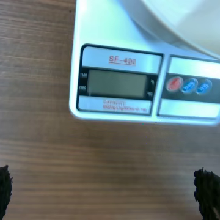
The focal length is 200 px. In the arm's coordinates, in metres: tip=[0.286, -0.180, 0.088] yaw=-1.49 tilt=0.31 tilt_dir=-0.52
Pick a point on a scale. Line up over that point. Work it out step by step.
Scale: at (119, 82)
Spot straight below the gripper: (88, 125)
Gap right in the picture ≈ 0.023 m
Gap up in the picture ≈ 0.042 m
Picture right, in the arm's axes = (cos(yaw), sin(yaw)) = (cos(-1.49), sin(-1.49)) = (0.081, -0.997)
Picture up, in the arm's axes = (-sin(yaw), cos(yaw)) = (0.997, 0.081)
Move = gap right * picture right + gap up * picture up = 0.023 * (0.081, -0.997) + 0.042 * (0.997, 0.081) = (0.044, -0.020) m
Goal = tip + move = (0.286, -0.180) + (0.044, -0.020) = (0.330, -0.200) m
Distance to move = sqrt(0.044^2 + (-0.020)^2) = 0.048 m
Already lined up (within 0.02 m)? 0.048 >= 0.02, so no
